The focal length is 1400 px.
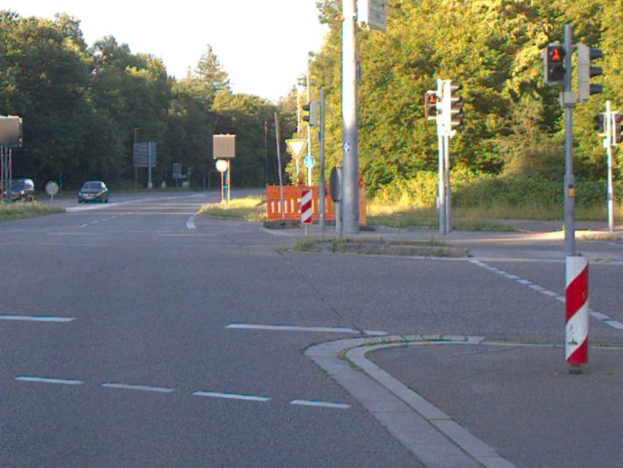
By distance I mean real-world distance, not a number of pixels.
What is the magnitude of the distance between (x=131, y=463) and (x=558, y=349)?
17.5 ft

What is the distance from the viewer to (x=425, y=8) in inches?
2559

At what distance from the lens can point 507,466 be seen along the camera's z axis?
295 inches

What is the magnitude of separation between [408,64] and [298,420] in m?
55.3

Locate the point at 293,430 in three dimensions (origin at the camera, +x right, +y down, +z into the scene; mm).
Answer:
(-112, 1086, 8288)

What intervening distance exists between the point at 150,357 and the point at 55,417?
2.60 m

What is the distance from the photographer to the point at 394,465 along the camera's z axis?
7434 millimetres

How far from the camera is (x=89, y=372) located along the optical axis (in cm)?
1027

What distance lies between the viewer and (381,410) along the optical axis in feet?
29.5

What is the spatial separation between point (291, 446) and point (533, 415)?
177 cm

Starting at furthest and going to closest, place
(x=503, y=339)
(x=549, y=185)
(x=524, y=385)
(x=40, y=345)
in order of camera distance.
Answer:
1. (x=549, y=185)
2. (x=503, y=339)
3. (x=40, y=345)
4. (x=524, y=385)

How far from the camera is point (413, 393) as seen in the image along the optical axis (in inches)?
376

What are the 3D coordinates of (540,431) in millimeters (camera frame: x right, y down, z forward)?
(1308, 1082, 8401)

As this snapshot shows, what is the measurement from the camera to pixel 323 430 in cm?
825

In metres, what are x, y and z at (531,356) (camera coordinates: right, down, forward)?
(1.71, 0.91, 11.43)

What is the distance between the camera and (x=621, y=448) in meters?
7.90

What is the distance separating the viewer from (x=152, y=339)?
1214 cm

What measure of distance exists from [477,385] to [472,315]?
420 centimetres

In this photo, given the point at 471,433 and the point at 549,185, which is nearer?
the point at 471,433

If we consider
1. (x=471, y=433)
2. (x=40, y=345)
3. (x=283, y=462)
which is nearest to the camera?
(x=283, y=462)

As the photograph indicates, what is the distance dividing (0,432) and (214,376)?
2.41 metres

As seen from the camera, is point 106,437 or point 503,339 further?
point 503,339

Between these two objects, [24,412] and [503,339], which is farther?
[503,339]
